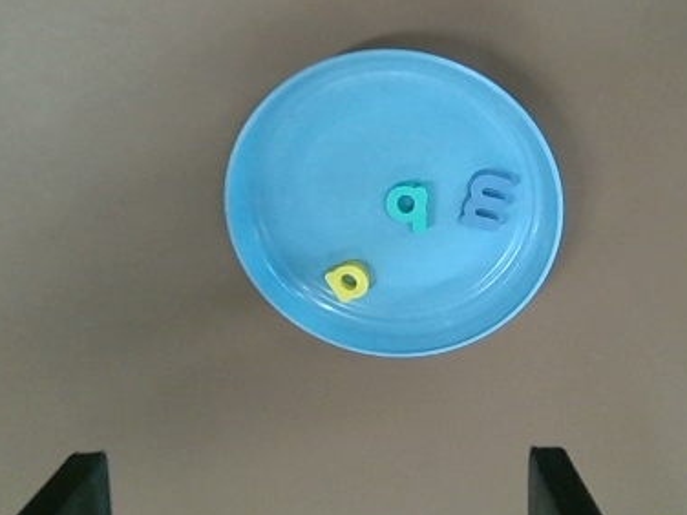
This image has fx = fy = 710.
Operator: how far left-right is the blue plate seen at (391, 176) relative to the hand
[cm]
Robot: right 2.4
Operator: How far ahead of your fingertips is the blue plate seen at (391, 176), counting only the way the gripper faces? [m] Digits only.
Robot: 0.265
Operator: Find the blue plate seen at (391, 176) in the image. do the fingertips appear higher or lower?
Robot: lower
